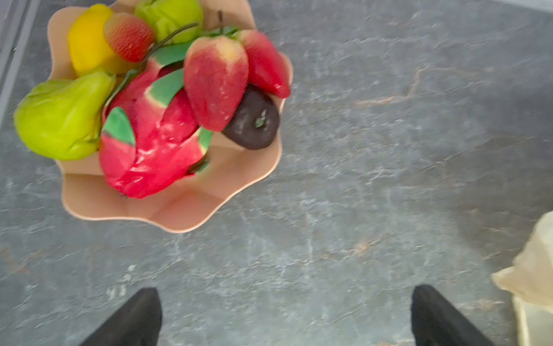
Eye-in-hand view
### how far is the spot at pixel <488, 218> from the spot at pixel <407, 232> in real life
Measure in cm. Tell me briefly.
Looks like 11.4 cm.

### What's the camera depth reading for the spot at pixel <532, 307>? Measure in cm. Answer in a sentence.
I'd estimate 36.8 cm.

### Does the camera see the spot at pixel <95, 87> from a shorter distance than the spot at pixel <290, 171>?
yep

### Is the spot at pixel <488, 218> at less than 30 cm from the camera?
nope

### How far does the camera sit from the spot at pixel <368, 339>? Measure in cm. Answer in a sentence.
That's 34.2 cm.

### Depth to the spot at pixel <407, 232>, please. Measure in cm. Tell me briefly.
36.1 cm, roughly.

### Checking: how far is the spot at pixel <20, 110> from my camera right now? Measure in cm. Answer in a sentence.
It's roughly 23.0 cm from the lens.

